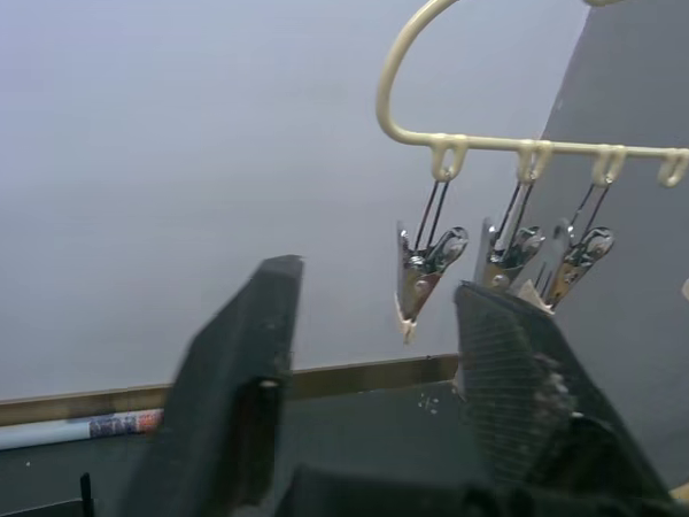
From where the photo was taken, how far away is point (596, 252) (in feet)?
0.665

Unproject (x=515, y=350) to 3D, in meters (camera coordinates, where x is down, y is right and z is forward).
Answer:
(0.016, 0.029, 0.075)

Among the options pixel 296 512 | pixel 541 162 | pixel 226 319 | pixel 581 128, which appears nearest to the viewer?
pixel 296 512

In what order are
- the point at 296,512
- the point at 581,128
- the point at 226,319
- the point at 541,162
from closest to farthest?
the point at 296,512 < the point at 226,319 < the point at 541,162 < the point at 581,128

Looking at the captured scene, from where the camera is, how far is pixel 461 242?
0.690 feet

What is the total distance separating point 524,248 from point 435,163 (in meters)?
0.066

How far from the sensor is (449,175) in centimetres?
19.7

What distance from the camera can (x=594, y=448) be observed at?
6.1 centimetres

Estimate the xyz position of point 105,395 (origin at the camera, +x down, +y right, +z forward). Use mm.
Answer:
(290, -506, 945)

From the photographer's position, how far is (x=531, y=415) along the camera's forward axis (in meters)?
0.068

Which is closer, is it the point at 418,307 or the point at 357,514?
the point at 357,514

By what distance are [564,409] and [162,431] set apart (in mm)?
55

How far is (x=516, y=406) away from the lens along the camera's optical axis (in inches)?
2.83

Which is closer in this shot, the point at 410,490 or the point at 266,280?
the point at 410,490

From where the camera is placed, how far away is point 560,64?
0.940m

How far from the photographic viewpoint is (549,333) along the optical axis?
0.077m

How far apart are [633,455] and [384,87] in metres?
0.222

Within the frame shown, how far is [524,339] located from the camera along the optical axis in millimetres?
74

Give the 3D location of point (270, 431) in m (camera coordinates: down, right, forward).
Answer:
(0.025, -0.011, 0.065)
